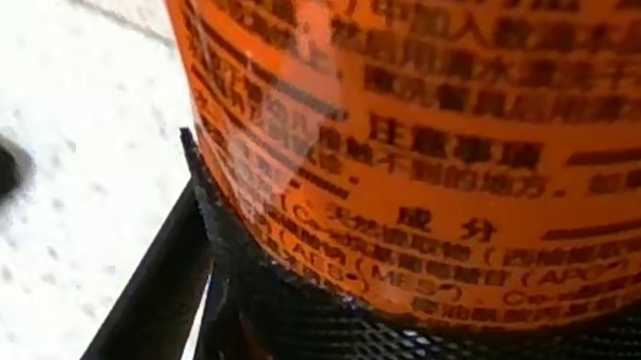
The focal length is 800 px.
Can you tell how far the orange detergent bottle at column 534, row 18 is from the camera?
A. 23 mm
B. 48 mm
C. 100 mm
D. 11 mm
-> B. 48 mm
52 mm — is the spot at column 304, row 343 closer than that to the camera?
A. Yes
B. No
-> B. No
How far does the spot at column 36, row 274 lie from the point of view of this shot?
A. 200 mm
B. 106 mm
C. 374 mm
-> A. 200 mm
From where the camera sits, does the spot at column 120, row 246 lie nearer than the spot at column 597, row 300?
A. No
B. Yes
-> A. No
